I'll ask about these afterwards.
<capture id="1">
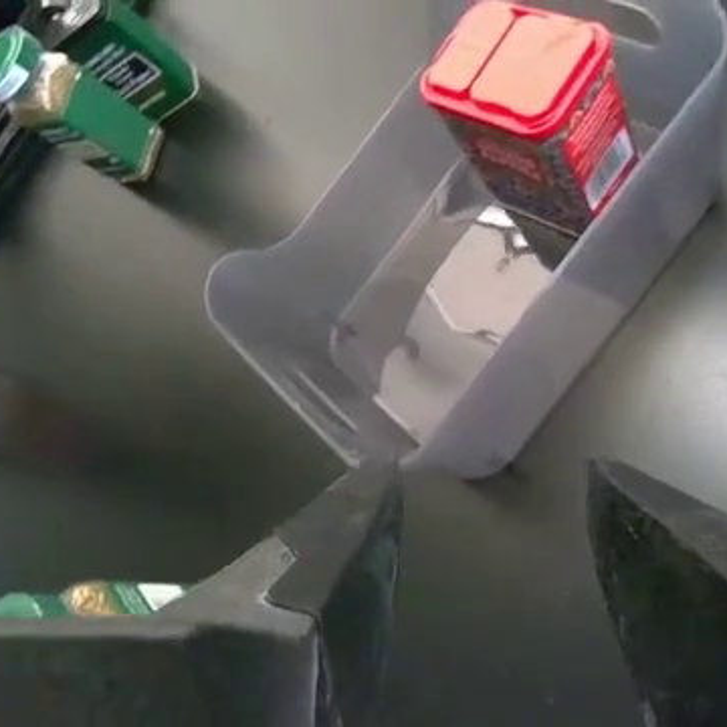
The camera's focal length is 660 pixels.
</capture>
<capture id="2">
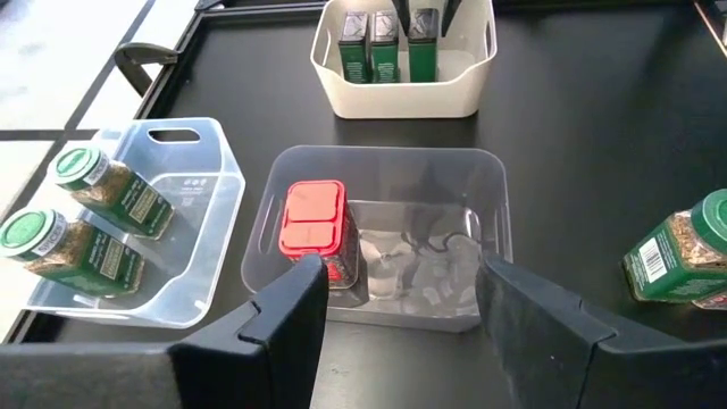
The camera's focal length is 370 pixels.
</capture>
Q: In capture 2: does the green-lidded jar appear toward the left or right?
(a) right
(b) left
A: b
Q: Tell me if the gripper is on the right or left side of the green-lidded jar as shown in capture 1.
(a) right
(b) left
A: a
